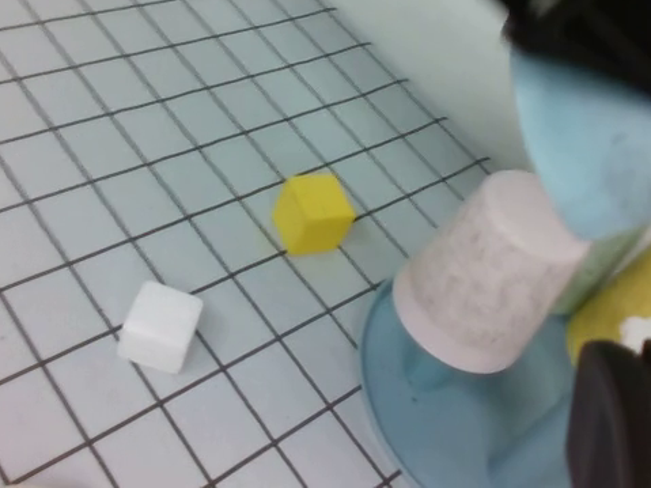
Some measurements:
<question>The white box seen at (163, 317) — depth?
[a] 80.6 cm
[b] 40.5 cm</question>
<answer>[b]</answer>
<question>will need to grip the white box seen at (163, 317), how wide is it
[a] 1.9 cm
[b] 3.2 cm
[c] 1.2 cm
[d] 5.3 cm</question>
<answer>[b]</answer>
